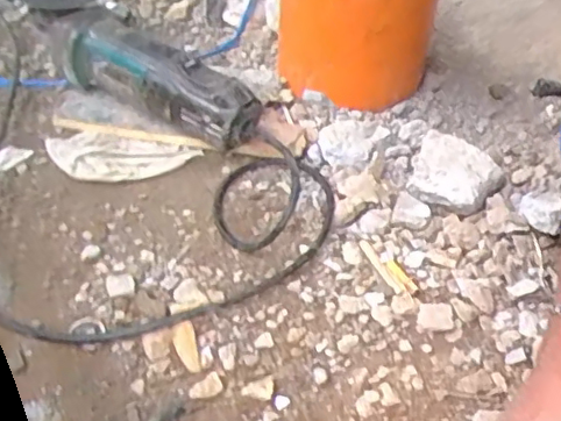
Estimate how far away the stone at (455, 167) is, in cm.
65.7
